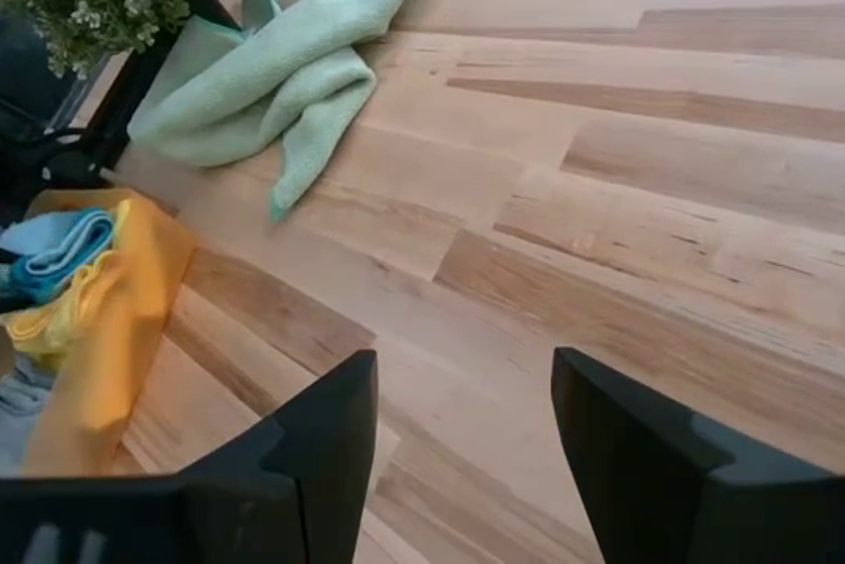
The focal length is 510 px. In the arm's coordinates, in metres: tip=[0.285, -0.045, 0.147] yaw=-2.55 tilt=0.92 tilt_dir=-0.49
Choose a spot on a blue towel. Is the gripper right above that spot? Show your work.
Blue towel: pixel (43, 271)
Spot straight below the gripper: (624, 446)
Offset right in the image: about -0.411 m
Offset up in the image: about 0.148 m
Image right, in the arm's axes = (cos(yaw), sin(yaw)) = (cos(-2.55), sin(-2.55)) = (-0.830, -0.558)
Image up, in the arm's axes = (-sin(yaw), cos(yaw)) = (0.558, -0.830)
Move = offset right * image right + offset up * image up = -0.411 * (-0.830, -0.558) + 0.148 * (0.558, -0.830) = (0.424, 0.106) m
Goal = tip + move = (0.285, -0.045) + (0.424, 0.106) = (0.709, 0.061) m
Distance to move = sqrt(0.424^2 + 0.106^2) = 0.437 m
Lined up (within 0.02 m)? 0.437 >= 0.02, so no
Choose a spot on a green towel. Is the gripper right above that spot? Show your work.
Green towel: pixel (276, 79)
Spot straight below the gripper: (624, 446)
Offset right in the image: about -0.221 m
Offset up in the image: about 0.300 m
Image right, in the arm's axes = (cos(yaw), sin(yaw)) = (cos(-2.55), sin(-2.55)) = (-0.830, -0.558)
Image up, in the arm's axes = (-sin(yaw), cos(yaw)) = (0.558, -0.830)
Move = offset right * image right + offset up * image up = -0.221 * (-0.830, -0.558) + 0.300 * (0.558, -0.830) = (0.351, -0.126) m
Goal = tip + move = (0.285, -0.045) + (0.351, -0.126) = (0.636, -0.171) m
Distance to move = sqrt(0.351^2 + (-0.126)^2) = 0.373 m
Lined up (within 0.02 m)? 0.373 >= 0.02, so no
